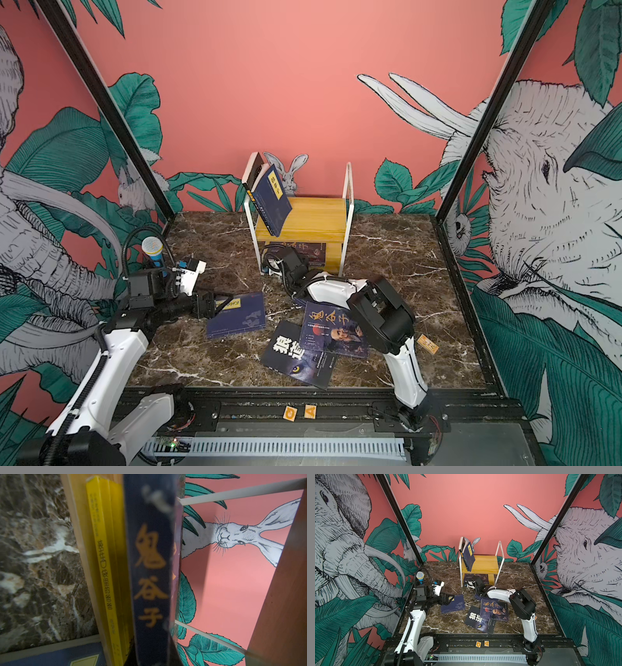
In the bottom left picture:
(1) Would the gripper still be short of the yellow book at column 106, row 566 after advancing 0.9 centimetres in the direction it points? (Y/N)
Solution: Y
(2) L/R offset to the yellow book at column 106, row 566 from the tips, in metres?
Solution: That's 0.036 metres left.
